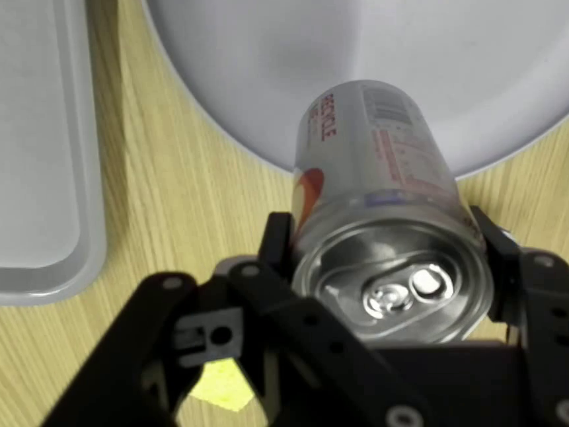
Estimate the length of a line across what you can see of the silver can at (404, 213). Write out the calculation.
True span ≈ 5.1 cm
Edges: (294, 213), (469, 213)
Apparent span = 469 − 294 = 175 px
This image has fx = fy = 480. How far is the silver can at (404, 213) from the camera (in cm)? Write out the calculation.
Distance from the camera = focal length × true span ÷ apparent span = 480 × 5.1 ÷ 175 = 14.0 cm
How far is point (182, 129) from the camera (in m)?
0.28
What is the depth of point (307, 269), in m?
0.14
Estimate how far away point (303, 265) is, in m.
0.13
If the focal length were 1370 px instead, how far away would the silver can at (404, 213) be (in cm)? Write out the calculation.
Distance from the camera = focal length × true span ÷ apparent span = 1370 × 5.1 ÷ 175 = 39.9 cm
